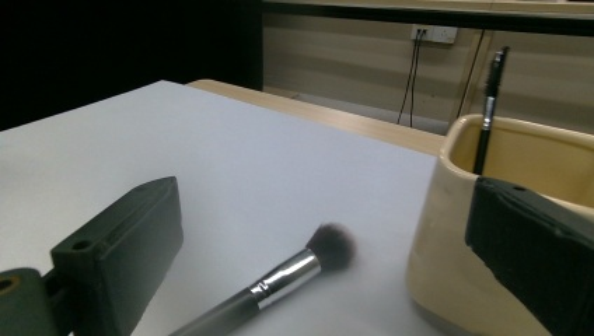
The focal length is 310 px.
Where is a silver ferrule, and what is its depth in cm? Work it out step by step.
Position in the image: (300, 269)
Edges: (256, 297), (316, 257)
Size in pixels = √((316 − 256)² + (297 − 257)²) = 72 px
True size ≈ 4.8 cm
Depth = focal length × true size ÷ size in pixels = 310 × 4.8 ÷ 72 = 20.7 cm
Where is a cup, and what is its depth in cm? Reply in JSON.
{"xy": [538, 154], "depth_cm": 18.3}
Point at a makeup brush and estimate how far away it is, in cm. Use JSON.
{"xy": [327, 255], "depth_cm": 21.6}
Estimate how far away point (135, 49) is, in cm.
105.6
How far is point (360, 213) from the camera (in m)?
0.275
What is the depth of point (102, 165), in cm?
35.1
